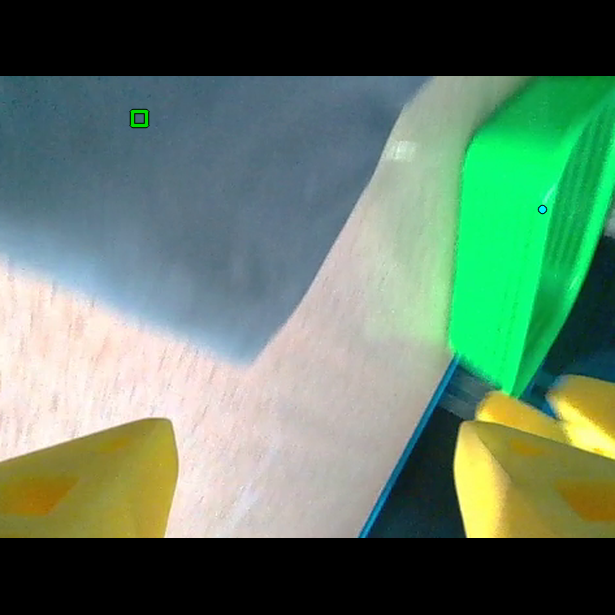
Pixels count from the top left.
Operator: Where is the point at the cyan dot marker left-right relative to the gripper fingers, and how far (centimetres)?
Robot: right by 18.7cm
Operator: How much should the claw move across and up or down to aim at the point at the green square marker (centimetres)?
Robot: left by 6.5cm, up by 3.5cm
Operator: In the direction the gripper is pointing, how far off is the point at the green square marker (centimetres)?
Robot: ~11.8cm
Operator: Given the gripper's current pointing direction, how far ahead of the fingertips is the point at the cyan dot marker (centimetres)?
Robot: ~32.6cm
